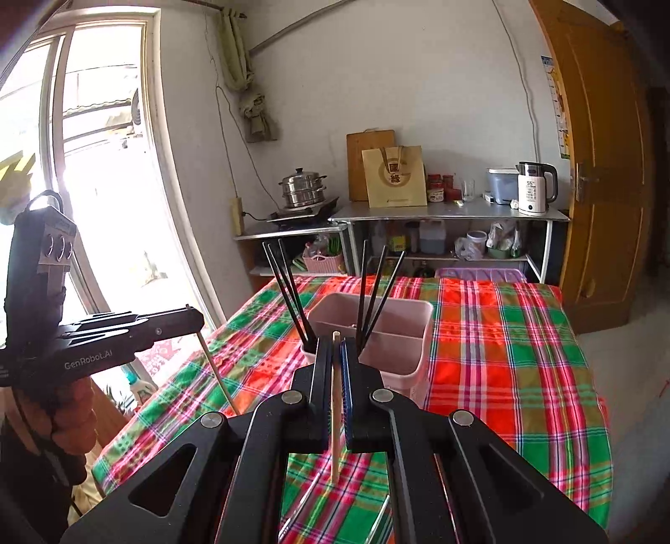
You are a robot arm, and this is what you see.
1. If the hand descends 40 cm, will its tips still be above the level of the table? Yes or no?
No
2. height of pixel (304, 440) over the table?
24.3 cm
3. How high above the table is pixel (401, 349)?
10.1 cm
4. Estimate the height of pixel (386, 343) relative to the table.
10.4 cm
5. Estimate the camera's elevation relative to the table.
31.2 cm
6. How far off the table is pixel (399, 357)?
8.9 cm
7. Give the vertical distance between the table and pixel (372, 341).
10.6 cm
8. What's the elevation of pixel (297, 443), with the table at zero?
24.2 cm
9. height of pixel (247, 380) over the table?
0.0 cm
